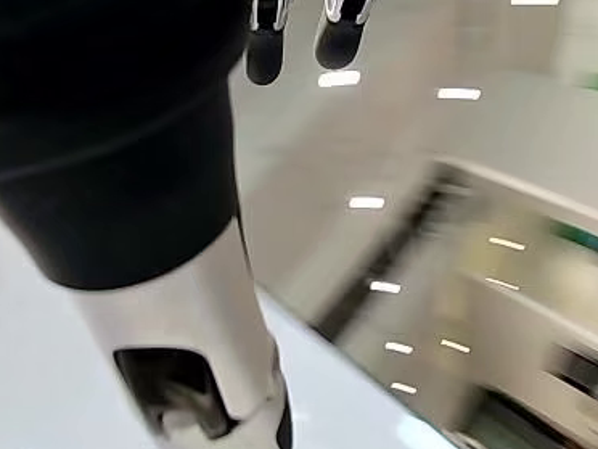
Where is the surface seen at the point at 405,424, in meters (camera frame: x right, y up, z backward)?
(0.135, -0.259, -0.721)

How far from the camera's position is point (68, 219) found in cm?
7.1

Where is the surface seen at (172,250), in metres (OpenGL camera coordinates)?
(-0.021, -0.004, -0.083)

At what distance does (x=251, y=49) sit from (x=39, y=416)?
727 mm

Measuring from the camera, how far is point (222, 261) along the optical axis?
0.10 metres

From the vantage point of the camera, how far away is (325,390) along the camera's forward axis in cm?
75.7

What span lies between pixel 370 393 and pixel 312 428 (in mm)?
94

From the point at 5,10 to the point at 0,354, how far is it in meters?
0.90

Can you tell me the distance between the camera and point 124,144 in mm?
65

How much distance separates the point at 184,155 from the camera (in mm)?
72

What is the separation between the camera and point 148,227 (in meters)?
0.08

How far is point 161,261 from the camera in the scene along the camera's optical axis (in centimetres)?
8.3

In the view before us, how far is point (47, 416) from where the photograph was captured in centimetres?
72.2

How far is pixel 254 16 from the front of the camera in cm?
17.8

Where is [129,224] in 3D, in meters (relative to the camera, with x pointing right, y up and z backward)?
(-0.026, 0.000, -0.075)

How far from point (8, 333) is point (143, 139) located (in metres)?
0.90
